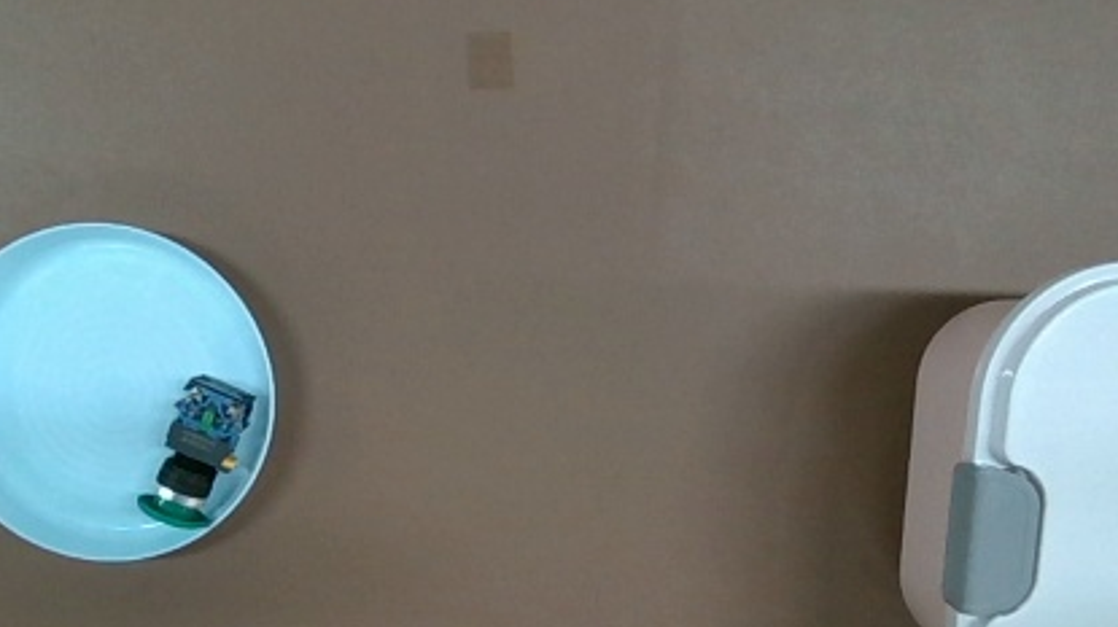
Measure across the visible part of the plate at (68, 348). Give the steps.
Actual size ≈ 18.4 cm
Edges: (102, 224), (102, 561)
Size in the image = 561 - 224 = 337 px
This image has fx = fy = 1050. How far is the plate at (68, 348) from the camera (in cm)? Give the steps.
Depth = focal length × actual size / size in the image = 1050 × 18.4 / 337 = 57.3 cm
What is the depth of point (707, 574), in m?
0.600
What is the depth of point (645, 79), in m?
0.560
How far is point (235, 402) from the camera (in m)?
0.558
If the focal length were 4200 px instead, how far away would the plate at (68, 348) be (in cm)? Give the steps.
Depth = focal length × actual size / size in the image = 4200 × 18.4 / 337 = 229.3 cm
